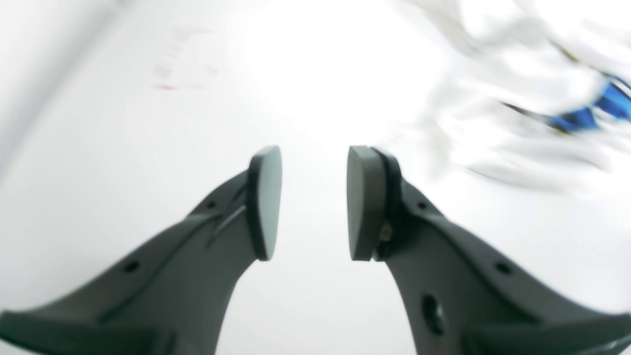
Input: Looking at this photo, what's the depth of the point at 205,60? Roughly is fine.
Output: approx. 0.42 meters
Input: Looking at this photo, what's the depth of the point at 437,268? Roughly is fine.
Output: approx. 0.07 meters
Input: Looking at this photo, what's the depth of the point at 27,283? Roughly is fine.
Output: approx. 0.23 meters
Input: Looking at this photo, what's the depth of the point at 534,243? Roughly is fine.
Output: approx. 0.20 meters
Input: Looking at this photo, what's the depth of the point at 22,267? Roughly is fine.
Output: approx. 0.24 meters
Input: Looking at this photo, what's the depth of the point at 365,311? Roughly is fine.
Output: approx. 0.19 meters
